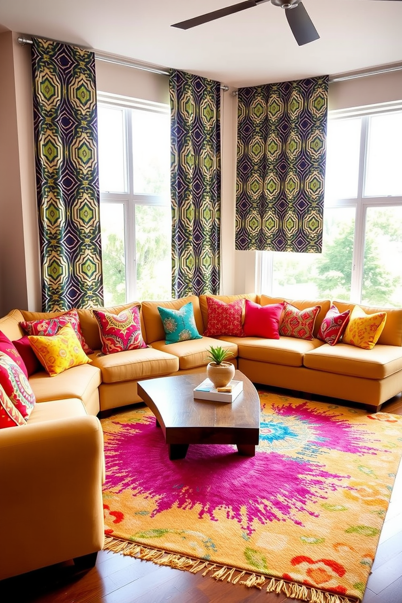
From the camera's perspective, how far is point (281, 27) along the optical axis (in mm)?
3557

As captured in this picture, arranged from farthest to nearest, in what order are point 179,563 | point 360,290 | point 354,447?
point 360,290
point 354,447
point 179,563

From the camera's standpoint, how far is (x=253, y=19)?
341 centimetres

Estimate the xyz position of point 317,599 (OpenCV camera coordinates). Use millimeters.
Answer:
(473, 1213, 1956)

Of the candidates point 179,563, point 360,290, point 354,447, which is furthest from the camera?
point 360,290

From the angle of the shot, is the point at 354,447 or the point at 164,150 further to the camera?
the point at 164,150

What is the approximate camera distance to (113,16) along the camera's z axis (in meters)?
3.41

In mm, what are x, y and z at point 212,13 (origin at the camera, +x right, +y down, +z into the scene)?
(62, -1601, 2672)

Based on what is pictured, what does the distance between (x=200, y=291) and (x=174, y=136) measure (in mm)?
1641

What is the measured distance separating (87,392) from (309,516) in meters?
1.63

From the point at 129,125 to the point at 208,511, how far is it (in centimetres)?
367

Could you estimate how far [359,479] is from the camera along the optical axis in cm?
290

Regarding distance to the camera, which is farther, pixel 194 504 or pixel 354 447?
pixel 354 447

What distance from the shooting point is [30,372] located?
3.49m

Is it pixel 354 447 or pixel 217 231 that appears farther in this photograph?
pixel 217 231

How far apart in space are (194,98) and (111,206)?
143 cm

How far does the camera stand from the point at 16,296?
4168 mm

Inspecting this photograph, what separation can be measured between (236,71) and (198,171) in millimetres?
1030

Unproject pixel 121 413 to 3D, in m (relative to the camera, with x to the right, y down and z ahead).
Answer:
(-0.65, 0.92, 3.93)

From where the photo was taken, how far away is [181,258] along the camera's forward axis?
16.6 ft

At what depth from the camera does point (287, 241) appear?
5238 mm

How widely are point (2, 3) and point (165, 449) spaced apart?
3183 mm

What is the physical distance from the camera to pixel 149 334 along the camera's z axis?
4.54m
